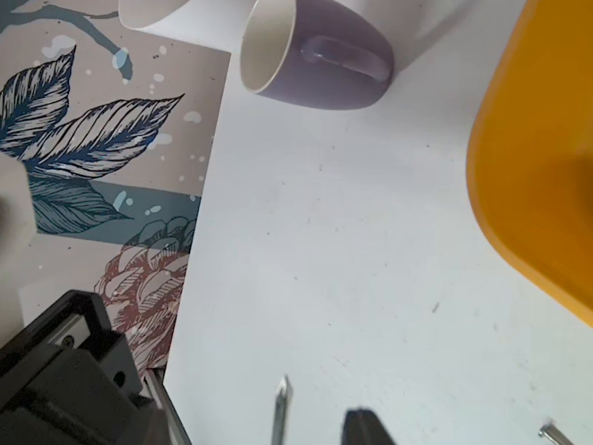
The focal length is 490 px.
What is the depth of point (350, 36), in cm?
34.2
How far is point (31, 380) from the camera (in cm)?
13.6
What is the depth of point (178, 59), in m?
0.706
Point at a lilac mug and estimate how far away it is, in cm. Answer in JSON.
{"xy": [316, 57], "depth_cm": 32.8}
